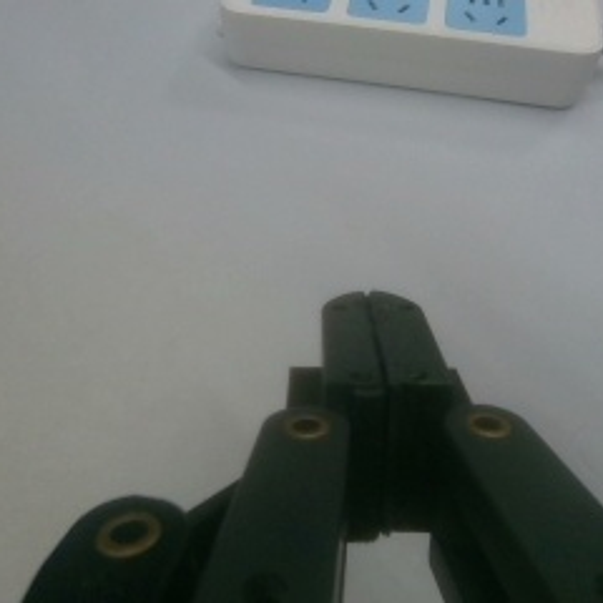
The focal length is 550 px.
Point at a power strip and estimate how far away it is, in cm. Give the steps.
Position in the image: (415, 43)
Edges: (227, 54), (599, 54)
Span in the image = 599 - 227 = 372 px
Actual span ≈ 16.2 cm
Depth = focal length * actual span / span in the image = 550 * 16.2 / 372 = 24.0 cm
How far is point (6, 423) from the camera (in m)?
0.17
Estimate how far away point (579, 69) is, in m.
0.23
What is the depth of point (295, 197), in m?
0.22
